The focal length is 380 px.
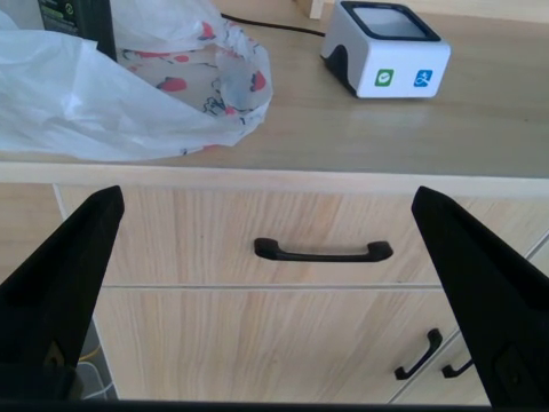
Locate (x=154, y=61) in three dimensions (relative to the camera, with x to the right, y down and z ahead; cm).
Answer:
(-13.0, -15.7, 39.9)

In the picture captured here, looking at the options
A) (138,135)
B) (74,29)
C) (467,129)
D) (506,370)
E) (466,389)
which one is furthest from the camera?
(466,389)

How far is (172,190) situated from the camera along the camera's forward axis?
265 mm

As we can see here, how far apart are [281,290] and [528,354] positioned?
300 mm

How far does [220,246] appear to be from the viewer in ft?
1.035

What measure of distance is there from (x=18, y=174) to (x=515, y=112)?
0.474m

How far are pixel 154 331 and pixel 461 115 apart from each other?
398 mm

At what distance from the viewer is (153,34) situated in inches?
16.26

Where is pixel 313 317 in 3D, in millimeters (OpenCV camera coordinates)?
(43, 124, 419)

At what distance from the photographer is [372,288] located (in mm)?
391

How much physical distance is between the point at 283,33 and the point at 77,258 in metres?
0.500

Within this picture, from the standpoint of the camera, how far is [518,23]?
0.768 meters

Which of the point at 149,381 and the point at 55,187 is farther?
the point at 149,381

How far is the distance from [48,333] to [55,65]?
0.181 m

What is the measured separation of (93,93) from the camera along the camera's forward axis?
0.702 ft

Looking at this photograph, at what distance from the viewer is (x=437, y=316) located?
0.450 metres

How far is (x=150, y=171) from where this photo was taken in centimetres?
25.3

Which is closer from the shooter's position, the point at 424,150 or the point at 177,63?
the point at 424,150

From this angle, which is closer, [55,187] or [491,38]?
[55,187]

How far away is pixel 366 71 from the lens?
0.370m

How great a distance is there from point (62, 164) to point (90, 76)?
72 mm

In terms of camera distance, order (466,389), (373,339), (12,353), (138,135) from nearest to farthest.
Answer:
(12,353)
(138,135)
(373,339)
(466,389)

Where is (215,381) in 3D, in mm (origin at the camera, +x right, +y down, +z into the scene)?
(-83, 248, 518)
